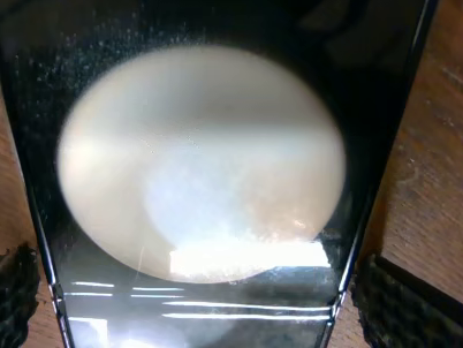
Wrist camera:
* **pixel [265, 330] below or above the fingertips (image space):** below
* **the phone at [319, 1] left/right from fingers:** right 2.1 centimeters
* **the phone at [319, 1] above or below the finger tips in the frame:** above
